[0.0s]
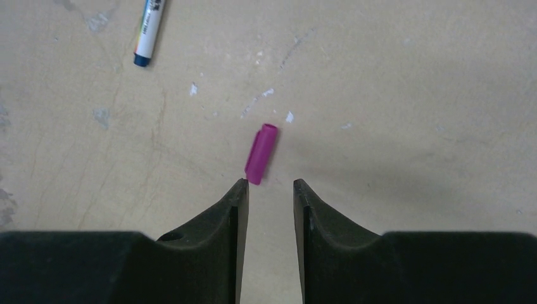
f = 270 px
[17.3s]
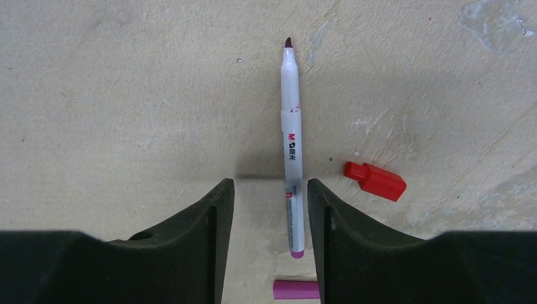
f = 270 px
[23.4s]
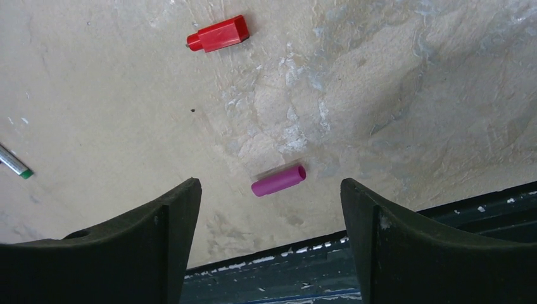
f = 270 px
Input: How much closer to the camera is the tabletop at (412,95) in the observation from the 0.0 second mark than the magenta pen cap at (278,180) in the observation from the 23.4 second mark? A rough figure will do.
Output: 3 cm.
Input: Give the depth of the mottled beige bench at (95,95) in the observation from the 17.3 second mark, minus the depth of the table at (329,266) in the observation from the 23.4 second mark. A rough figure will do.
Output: -11 cm.
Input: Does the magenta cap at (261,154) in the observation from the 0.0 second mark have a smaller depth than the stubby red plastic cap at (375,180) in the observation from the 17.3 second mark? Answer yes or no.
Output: No.
